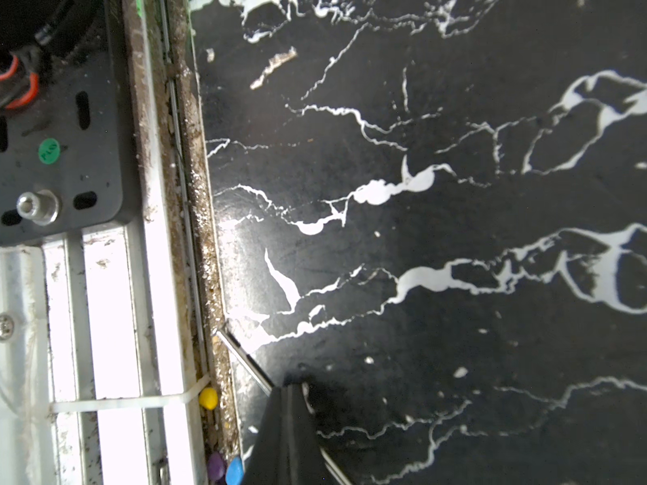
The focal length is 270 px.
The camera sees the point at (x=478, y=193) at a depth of 10.0 centimetres.
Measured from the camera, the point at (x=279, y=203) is 10.0 centimetres away.
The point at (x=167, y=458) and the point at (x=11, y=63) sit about 15.9 centimetres from each other.
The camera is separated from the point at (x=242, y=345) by 9.7 centimetres.
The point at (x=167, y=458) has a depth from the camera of 9.3 centimetres.
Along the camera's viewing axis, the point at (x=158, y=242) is 9.7 centimetres out.
